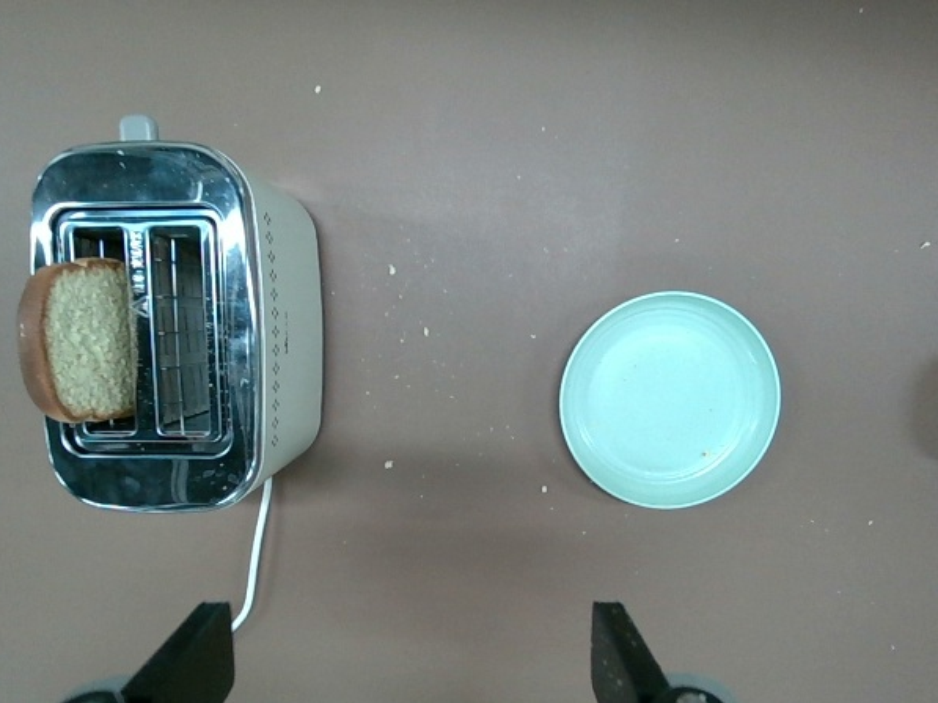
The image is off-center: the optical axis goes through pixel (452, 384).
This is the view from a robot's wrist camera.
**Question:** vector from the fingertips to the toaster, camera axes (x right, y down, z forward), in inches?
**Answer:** (-5.6, -5.9, 8.9)

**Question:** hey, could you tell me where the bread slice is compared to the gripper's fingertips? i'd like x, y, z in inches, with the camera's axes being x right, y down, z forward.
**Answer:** (-8.8, -3.9, 8.4)

